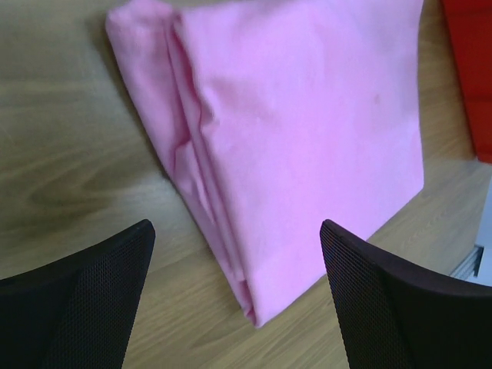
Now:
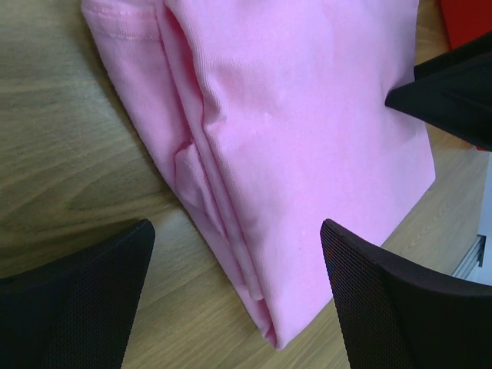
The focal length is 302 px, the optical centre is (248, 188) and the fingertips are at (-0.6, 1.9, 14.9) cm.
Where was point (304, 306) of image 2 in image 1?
[282, 290]
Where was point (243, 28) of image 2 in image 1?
[237, 48]
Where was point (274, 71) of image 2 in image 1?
[265, 83]
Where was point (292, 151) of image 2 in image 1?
[279, 153]
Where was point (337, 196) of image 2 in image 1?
[322, 195]
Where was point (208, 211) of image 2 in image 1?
[201, 200]
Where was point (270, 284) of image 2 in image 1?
[252, 269]
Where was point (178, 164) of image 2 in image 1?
[177, 158]
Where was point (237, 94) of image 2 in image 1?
[230, 101]
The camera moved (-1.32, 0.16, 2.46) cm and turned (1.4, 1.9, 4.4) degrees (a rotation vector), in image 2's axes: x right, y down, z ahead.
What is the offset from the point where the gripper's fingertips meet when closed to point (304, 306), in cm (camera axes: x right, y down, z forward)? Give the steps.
Match in image 1: (282, 290)
Lens distortion: small
Corrected for the turn = (282, 290) rotated by (-1.4, -1.9, -4.4) degrees = (280, 295)
Disparity in x = 280 - 304 = -24 px
Pixels from centre = 280 - 248 = 32 px
Depth = (focal length · move right - pixels from centre · move ahead) / disparity = (302 · (-1.32) - 32 · 2.46) / (-24) = (-398.64 - 78.72) / (-24) = -477.36 / (-24) = 19.9 cm
Right of the camera = (x - centre x) · depth / focal length = (304 - 248) · 19.9 / 302 = 3.7 cm
Down from the camera = (y - centre y) · depth / focal length = (306 - 188) · 19.9 / 302 = 7.8 cm
Offset = (right, down, depth) - fingertips = (3.7, 7.8, 19.9) - (-0.6, 1.9, 14.9) = (4.3, 5.9, 5.0) cm
Between the fingers? no
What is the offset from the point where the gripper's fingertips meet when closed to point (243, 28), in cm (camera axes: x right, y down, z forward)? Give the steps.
Match in image 1: (237, 48)
Lens distortion: small
Corrected for the turn = (237, 48) rotated by (-1.4, -1.9, -4.4) degrees = (217, 58)
Disparity in y = 58 - 28 = 30 px
Pixels from centre = 58 - 188 = -130 px
Depth = (focal length · move down - pixels from centre · move ahead) / disparity = (302 · 0.16 - (-130) · 2.46) / 30 = (48.32 - (-319.8)) / 30 = 368.12 / 30 = 12.3 cm
Right of the camera = (x - centre x) · depth / focal length = (243 - 248) · 12.3 / 302 = -0.2 cm
Down from the camera = (y - centre y) · depth / focal length = (28 - 188) · 12.3 / 302 = -6.5 cm
Offset = (right, down, depth) - fingertips = (-0.2, -6.5, 12.3) - (-0.6, 1.9, 14.9) = (0.4, -8.4, -2.6) cm
Between the fingers? no
